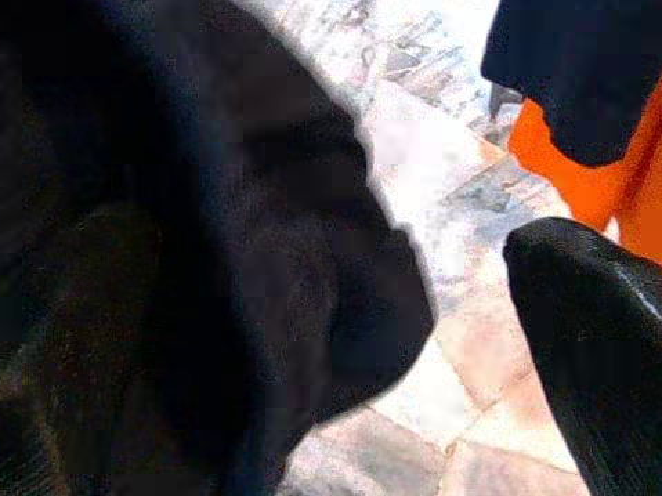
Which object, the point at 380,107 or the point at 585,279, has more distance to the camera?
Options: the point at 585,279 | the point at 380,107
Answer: the point at 380,107
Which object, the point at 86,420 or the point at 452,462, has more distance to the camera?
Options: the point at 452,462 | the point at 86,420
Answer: the point at 452,462
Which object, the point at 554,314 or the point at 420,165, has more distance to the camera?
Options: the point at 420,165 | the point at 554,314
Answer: the point at 420,165
